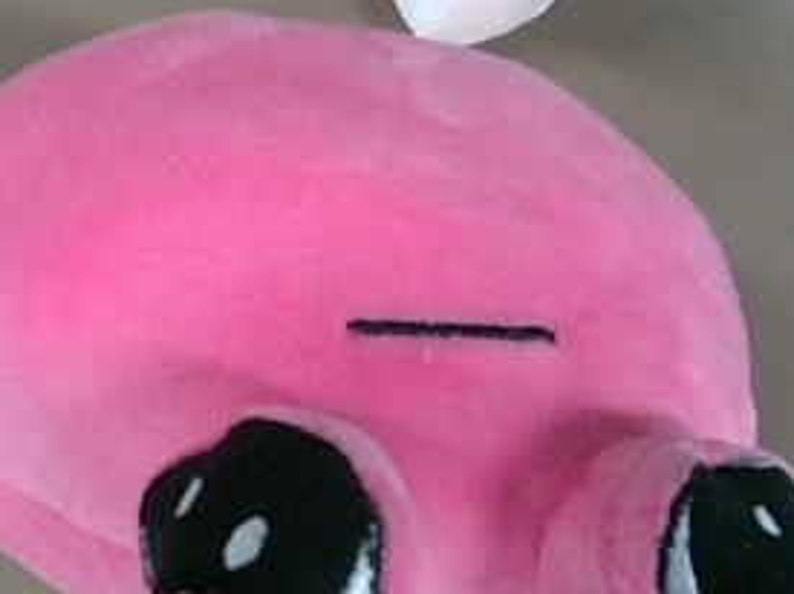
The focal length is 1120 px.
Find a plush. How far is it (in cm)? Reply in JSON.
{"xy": [307, 338], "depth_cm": 17.1}
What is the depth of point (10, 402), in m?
0.18
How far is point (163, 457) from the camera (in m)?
0.17
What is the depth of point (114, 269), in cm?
17.4
